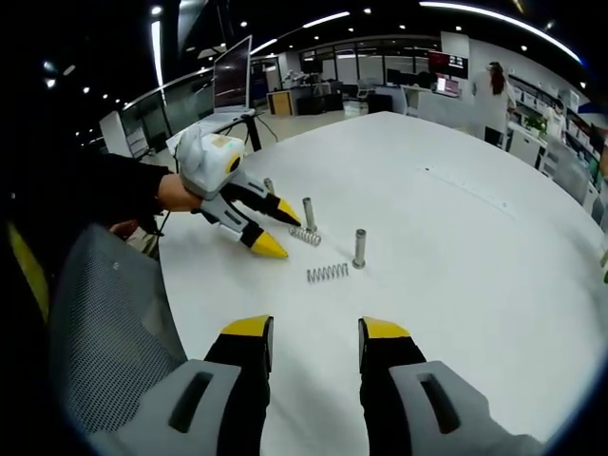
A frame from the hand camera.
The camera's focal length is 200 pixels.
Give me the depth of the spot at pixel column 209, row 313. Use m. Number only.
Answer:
0.225
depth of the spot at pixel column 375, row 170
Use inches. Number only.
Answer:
17.1
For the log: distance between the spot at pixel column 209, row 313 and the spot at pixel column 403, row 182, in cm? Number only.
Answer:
42.0
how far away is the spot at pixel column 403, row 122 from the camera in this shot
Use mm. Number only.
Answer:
768
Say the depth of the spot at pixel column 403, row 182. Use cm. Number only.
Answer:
38.5
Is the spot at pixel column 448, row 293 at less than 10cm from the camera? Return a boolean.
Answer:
False
